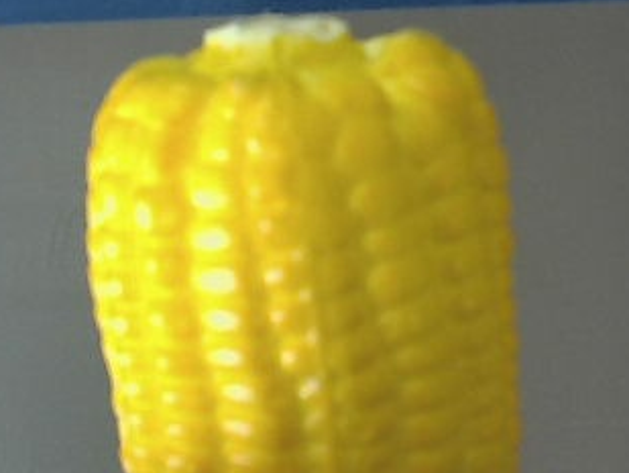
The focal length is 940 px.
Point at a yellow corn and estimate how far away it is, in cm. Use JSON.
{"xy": [304, 296], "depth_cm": 9.8}
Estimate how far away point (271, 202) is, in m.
0.097
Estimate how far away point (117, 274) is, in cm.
10.4
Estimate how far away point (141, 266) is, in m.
0.101
